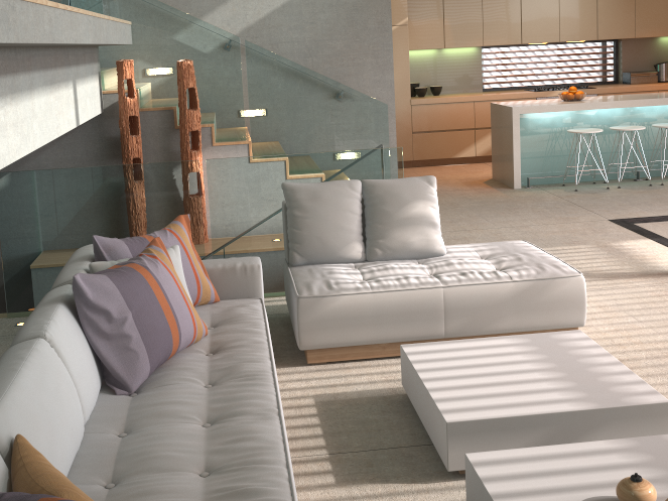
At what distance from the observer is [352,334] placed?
4.80m

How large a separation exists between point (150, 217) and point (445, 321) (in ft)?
7.20

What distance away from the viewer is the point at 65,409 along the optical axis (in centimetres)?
296

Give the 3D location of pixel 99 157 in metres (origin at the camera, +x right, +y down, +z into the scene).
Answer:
(-2.08, -0.82, 7.78)

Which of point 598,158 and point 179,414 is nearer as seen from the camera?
point 179,414

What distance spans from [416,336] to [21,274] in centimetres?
274

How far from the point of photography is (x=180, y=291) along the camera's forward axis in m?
3.93

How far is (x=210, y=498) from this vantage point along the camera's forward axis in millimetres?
2716

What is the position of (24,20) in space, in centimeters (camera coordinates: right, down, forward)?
(-124, -91, 345)

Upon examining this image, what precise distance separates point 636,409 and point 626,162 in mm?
6441

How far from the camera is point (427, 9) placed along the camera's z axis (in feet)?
37.6

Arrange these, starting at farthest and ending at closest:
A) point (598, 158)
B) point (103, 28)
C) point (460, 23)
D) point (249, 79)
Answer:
point (460, 23), point (598, 158), point (249, 79), point (103, 28)

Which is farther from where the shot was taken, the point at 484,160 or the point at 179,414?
the point at 484,160

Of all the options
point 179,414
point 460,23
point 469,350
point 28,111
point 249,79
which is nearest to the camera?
point 179,414

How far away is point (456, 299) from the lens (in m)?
4.83

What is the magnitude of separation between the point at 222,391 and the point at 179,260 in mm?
1010

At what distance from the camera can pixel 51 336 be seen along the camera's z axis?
3.18 metres

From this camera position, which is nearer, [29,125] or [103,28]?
[29,125]

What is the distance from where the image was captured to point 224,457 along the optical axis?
9.79 ft

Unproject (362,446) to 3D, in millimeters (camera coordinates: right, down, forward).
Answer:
(119, 828, 3916)

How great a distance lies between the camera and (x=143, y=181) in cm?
586

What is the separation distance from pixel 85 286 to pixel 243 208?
2534 millimetres

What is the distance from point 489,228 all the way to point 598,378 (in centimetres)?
414
